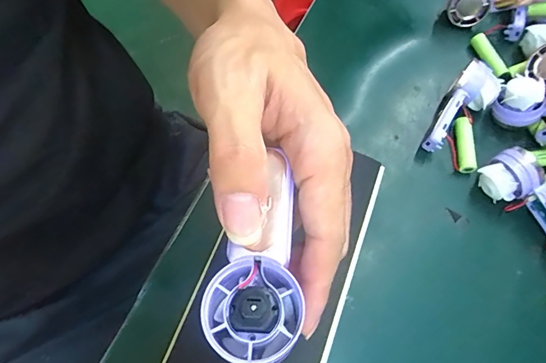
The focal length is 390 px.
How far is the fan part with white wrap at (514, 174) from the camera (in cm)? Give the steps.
Edges: (485, 194), (535, 156)
True size ≈ 5.2 cm
Apparent size = √((535 − 485)² + (194 − 156)²) = 63 px
Depth = focal length × true size / apparent size = 390 × 5.2 / 63 = 32.2 cm
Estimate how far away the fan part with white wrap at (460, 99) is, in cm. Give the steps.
Edges: (493, 74), (420, 147)
True size ≈ 9.2 cm
Apparent size = √((493 − 420)² + (147 − 74)²) = 103 px
Depth = focal length × true size / apparent size = 390 × 9.2 / 103 = 34.8 cm
